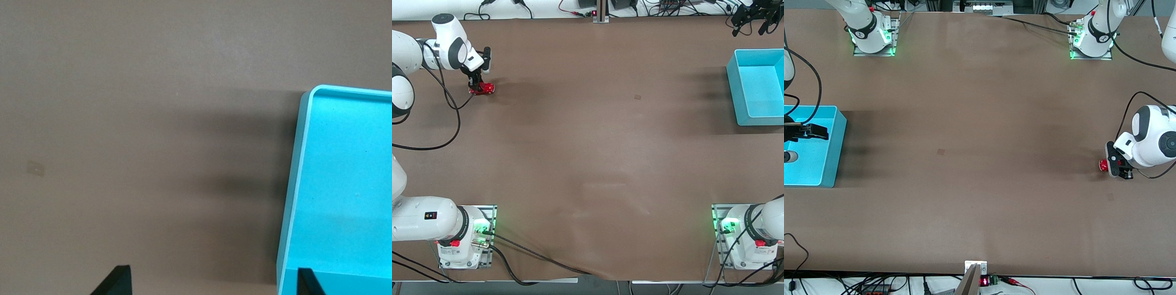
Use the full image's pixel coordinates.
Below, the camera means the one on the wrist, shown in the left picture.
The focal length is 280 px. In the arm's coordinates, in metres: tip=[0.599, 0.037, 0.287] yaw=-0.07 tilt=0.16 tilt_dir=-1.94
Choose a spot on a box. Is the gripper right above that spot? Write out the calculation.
Box: at (365, 206)
Spot straight below the gripper: (235, 160)
Error right in the picture ≈ 0.210 m
Error up in the picture ≈ -0.076 m
Picture right, in the arm's axes = (cos(yaw), sin(yaw)) = (cos(-0.07), sin(-0.07)) = (0.998, -0.070)
Picture up, in the arm's axes = (-sin(yaw), cos(yaw)) = (0.070, 0.998)
Move = error right · picture right + error up · picture up = 0.210 · (0.998, -0.070) + (-0.076) · (0.070, 0.998) = (0.204, -0.091) m
New position = tip + move = (0.599, 0.037) + (0.204, -0.091) = (0.803, -0.054) m
Length of the move = √(0.204² + (-0.091)²) = 0.223 m
Lined up (within 0.02 m)? 0.223 ≥ 0.02, so no
